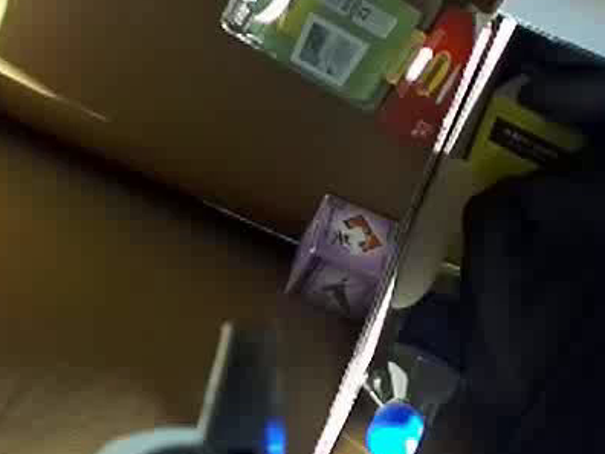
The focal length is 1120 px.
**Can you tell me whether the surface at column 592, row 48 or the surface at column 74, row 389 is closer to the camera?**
surface at column 592, row 48

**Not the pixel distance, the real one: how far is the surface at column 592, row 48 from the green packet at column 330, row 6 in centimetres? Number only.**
27.6

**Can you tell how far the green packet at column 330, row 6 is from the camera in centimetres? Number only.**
76.2

